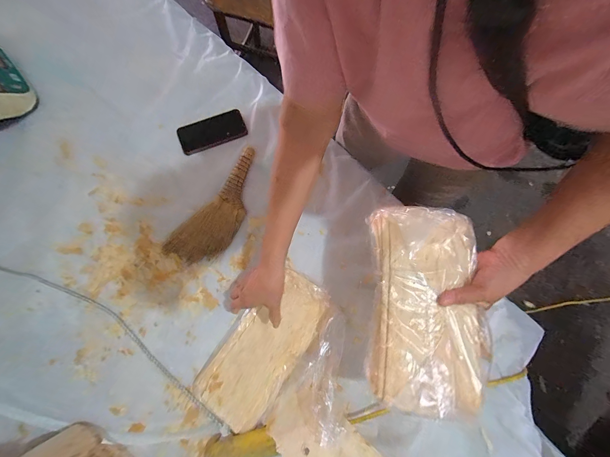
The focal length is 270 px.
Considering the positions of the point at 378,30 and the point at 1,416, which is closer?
the point at 378,30

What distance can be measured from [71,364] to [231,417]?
1.147 ft

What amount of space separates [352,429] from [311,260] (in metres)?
0.322

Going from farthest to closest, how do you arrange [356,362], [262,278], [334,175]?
1. [334,175]
2. [356,362]
3. [262,278]

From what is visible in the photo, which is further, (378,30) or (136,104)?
(136,104)

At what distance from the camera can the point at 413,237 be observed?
15.74 inches

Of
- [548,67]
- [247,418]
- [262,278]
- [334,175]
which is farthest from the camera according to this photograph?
[334,175]

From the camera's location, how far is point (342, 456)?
44.4 centimetres

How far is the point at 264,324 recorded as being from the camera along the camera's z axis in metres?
0.563

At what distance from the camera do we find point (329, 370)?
19.54 inches

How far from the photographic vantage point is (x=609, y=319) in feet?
3.520

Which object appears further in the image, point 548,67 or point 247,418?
point 247,418

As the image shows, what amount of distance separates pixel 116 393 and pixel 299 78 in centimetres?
67.0

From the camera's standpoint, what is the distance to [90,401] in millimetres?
534

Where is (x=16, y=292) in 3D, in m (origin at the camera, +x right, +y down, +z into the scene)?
(-0.607, 0.134, 0.565)

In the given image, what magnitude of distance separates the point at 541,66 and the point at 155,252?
66.5 centimetres

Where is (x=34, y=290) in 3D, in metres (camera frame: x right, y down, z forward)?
(-0.575, 0.132, 0.569)

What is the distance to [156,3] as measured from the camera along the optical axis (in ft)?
2.437

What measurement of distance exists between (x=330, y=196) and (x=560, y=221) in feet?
1.336

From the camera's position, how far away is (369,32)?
218mm

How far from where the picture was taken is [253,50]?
130.3 cm

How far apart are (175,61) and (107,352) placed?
706 mm

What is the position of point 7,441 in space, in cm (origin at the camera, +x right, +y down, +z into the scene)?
(-58.2, 41.7, 52.5)
